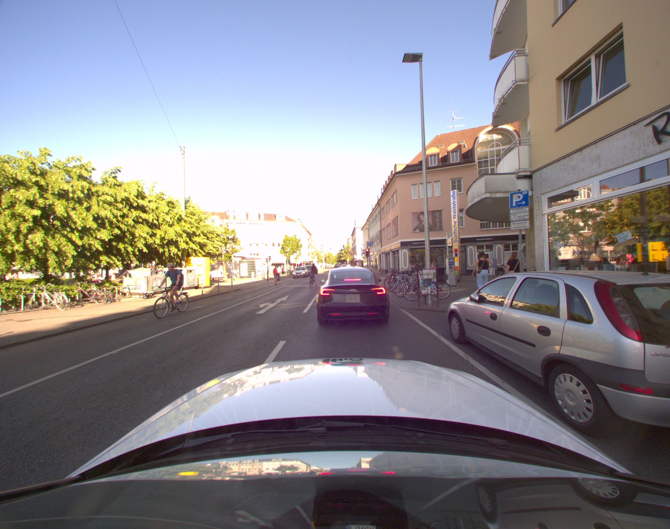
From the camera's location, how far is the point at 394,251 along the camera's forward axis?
32.3 metres

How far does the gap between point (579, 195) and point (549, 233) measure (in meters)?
1.58

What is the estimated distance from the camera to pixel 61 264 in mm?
10841

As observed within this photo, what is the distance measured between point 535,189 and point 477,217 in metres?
4.51

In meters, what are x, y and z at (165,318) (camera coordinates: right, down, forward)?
(-5.91, 1.85, 8.53)

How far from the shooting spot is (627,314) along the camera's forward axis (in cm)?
208

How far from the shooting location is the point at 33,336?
6.43 m

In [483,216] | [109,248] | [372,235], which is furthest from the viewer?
[372,235]

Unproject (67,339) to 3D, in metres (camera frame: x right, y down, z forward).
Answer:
(-6.64, 1.85, 6.12)

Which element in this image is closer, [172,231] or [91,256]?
[91,256]

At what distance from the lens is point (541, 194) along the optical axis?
8.19 meters

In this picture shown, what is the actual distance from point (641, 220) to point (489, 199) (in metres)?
4.95

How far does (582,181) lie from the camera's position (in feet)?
22.6

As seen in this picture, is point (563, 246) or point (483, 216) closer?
point (563, 246)

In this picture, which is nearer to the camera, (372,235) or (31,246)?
(31,246)

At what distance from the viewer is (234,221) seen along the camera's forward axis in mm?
77816

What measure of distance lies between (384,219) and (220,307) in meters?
30.2

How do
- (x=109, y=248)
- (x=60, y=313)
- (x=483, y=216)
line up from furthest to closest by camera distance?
(x=109, y=248) → (x=483, y=216) → (x=60, y=313)

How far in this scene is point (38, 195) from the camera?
32.3 ft

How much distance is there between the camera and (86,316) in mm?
8928

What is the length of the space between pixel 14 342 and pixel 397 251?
28.5 metres

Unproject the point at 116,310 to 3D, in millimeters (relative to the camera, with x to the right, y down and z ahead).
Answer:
(-9203, 1918, 10361)

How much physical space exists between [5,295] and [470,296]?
623 inches
